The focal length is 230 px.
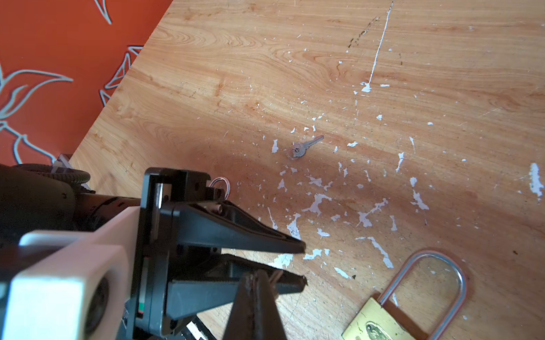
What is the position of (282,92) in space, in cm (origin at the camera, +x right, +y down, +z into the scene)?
(1.3, -11.6, 35.1)

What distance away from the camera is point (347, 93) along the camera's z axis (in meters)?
0.31

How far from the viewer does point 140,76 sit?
51.3cm

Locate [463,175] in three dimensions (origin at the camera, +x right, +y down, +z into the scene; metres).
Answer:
(0.188, 0.004, 0.244)

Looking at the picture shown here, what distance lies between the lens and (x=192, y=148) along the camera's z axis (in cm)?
38.2

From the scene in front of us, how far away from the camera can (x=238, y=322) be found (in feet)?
0.23

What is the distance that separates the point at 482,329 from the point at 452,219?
82 millimetres

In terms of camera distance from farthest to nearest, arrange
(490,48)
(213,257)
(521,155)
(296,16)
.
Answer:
1. (296,16)
2. (490,48)
3. (521,155)
4. (213,257)

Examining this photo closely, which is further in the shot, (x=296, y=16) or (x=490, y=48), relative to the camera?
(x=296, y=16)

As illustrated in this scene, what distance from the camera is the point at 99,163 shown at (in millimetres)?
466

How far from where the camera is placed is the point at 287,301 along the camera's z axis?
0.26 m

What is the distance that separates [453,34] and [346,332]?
1.109 ft

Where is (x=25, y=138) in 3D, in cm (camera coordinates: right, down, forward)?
(-57.0, -6.8, 47.2)

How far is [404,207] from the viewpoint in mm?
252

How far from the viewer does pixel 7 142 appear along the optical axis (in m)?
0.45

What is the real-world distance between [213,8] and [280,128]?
35.8 centimetres

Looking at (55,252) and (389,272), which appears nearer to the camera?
(55,252)

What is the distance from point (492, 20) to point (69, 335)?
43.3 cm

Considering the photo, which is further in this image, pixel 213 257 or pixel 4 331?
pixel 213 257

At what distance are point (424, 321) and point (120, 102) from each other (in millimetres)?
642

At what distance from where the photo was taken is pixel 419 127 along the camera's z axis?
0.885ft

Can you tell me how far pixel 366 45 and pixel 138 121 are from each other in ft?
1.48

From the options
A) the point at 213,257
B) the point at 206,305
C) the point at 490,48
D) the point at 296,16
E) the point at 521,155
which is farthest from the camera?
the point at 296,16
